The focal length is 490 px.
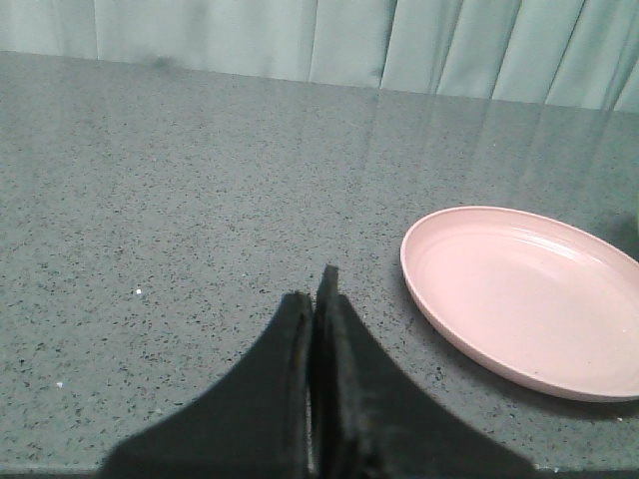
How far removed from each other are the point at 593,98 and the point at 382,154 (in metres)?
0.486

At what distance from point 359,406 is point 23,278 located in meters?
0.331

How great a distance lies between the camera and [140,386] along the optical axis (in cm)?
26.9

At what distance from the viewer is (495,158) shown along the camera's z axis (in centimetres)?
60.4

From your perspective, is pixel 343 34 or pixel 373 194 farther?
pixel 343 34

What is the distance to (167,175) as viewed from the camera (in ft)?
1.556

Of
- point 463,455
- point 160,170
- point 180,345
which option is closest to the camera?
point 463,455

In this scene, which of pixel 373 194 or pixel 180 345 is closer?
pixel 180 345

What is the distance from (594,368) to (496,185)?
0.263 m

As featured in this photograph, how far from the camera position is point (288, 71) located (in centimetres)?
77.3

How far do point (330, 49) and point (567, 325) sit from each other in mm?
555

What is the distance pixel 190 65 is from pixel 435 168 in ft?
1.398

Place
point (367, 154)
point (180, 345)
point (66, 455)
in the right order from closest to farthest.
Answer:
point (66, 455)
point (180, 345)
point (367, 154)

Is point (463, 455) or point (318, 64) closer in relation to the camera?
point (463, 455)

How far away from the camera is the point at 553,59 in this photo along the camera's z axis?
31.28 inches

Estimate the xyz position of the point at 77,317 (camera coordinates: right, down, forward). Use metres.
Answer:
(-0.151, 0.062, 0.306)

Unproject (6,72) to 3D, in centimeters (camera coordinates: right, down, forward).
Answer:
(-42.1, -19.5, 66.2)

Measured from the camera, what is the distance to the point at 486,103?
0.802 meters

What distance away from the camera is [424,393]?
76mm

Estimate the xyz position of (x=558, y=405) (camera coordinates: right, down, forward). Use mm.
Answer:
(140, 110, 289)

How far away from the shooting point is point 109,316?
1.015 feet

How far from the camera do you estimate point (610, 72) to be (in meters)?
0.814
